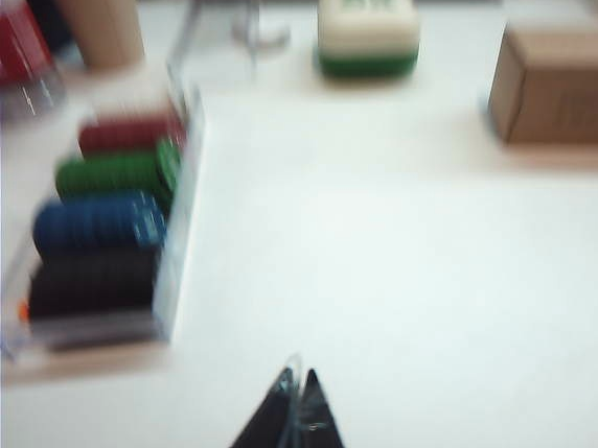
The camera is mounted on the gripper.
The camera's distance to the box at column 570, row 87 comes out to 12.0 inches.
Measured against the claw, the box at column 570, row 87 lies right.
